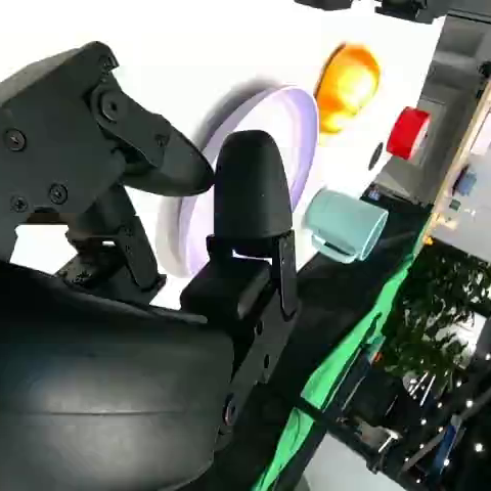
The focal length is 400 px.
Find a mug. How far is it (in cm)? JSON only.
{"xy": [348, 224], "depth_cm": 54.7}
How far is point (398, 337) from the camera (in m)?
3.89
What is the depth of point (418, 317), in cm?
382.1
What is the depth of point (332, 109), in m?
0.41
